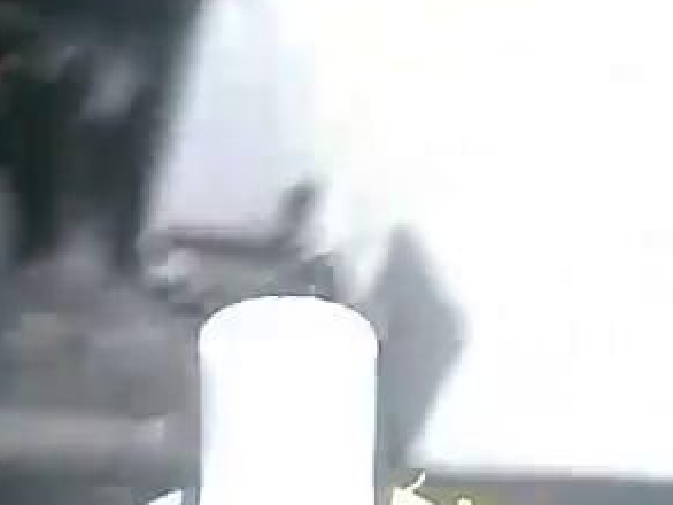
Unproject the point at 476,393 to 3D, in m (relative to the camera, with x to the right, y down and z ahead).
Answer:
(0.187, 0.189, 1.386)

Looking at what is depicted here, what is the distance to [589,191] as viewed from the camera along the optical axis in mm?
1199

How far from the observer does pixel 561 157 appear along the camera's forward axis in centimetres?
125.4

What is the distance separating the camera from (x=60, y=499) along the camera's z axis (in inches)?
20.40

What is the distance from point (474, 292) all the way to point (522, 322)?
124 millimetres

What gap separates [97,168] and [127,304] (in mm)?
266

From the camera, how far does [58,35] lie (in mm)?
1738

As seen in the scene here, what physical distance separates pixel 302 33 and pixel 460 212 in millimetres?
551

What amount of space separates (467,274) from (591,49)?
1.181 ft

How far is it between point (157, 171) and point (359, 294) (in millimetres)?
468

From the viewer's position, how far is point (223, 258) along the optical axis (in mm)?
2108

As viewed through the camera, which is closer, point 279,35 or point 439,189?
point 439,189

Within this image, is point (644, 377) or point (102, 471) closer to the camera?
point (102, 471)

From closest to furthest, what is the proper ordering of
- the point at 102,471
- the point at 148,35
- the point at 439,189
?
the point at 102,471 → the point at 439,189 → the point at 148,35

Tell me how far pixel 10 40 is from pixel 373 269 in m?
0.691

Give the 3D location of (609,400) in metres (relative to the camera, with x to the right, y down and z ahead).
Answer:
(0.294, 0.160, 1.120)

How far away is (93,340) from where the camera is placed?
6.161 feet

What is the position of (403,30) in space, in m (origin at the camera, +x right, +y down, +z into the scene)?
(0.100, -0.334, 1.609)

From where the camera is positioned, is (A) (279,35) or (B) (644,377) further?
(A) (279,35)

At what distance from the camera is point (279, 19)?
6.213 feet

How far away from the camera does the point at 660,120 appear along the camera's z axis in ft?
3.599

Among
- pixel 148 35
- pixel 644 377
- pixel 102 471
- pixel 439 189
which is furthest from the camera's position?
pixel 148 35

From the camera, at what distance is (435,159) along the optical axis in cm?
153.6
